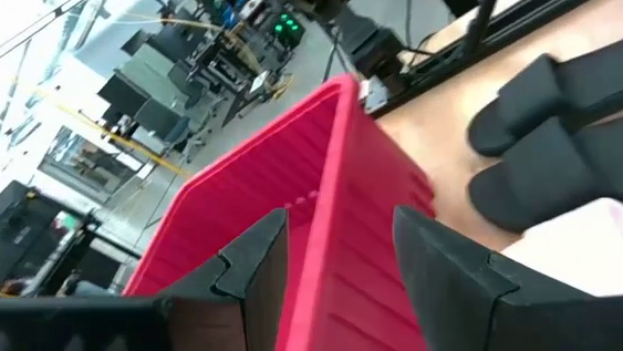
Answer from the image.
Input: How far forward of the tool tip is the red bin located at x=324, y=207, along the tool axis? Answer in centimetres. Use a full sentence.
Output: The remaining forward travel before the fingers are even with the red bin located at x=324, y=207 is 16.0 cm.
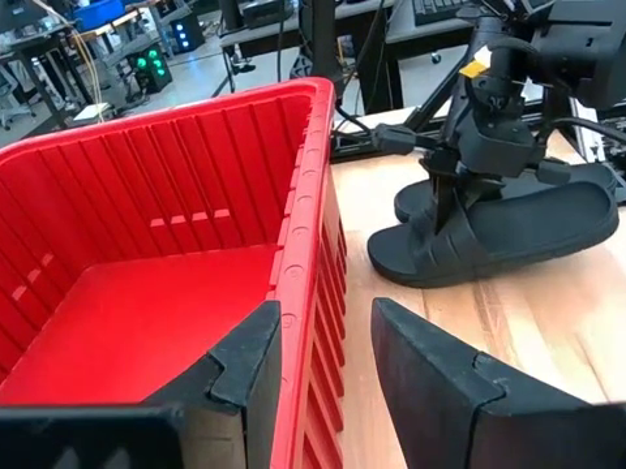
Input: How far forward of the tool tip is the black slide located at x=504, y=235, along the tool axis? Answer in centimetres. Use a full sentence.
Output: The remaining forward travel before the fingers are even with the black slide located at x=504, y=235 is 28.5 cm.
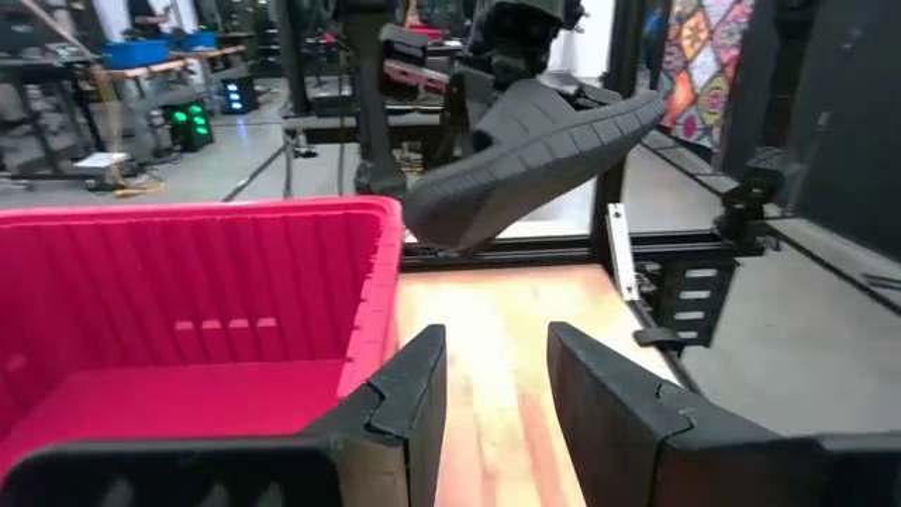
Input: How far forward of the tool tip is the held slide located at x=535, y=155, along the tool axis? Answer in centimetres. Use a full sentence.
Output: The remaining forward travel before the fingers are even with the held slide located at x=535, y=155 is 17.9 cm.
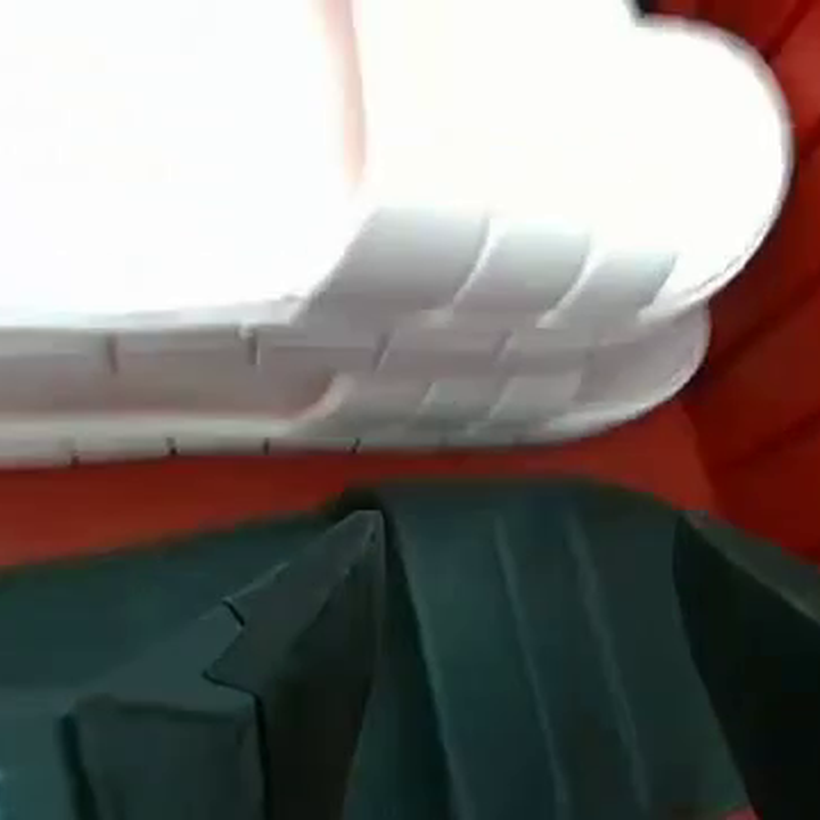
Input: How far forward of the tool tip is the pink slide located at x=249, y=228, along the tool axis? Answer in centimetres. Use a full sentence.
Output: The remaining forward travel before the fingers are even with the pink slide located at x=249, y=228 is 4.7 cm.
